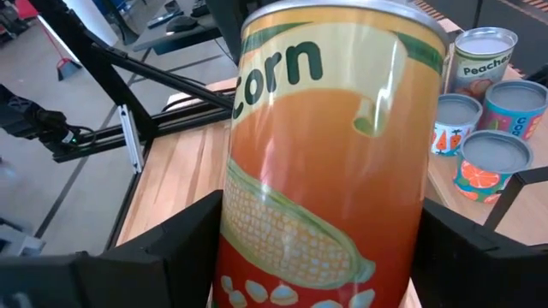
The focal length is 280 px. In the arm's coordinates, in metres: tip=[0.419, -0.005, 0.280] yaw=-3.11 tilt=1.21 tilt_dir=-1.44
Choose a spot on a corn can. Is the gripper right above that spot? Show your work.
Corn can: pixel (330, 162)
Going straight down, the gripper lands at: (304, 203)
Offset right in the image: about 0.013 m
Offset up in the image: about -0.019 m (as if seen from straight overhead; perspective puts the point's pixel above the landing spot)
Image right, in the arm's axes = (cos(yaw), sin(yaw)) = (cos(-3.11), sin(-3.11)) = (-1.000, -0.032)
Image up, in the arm's axes = (-sin(yaw), cos(yaw)) = (0.032, -1.000)
Move = offset right * image right + offset up * image up = 0.013 * (-1.000, -0.032) + (-0.019) * (0.032, -1.000) = (-0.014, 0.019) m
Goal = tip + move = (0.419, -0.005) + (-0.014, 0.019) = (0.405, 0.014) m
Distance to move = sqrt((-0.014)^2 + 0.019^2) = 0.024 m
Lined up (within 0.02 m)? 0.024 >= 0.02, so no
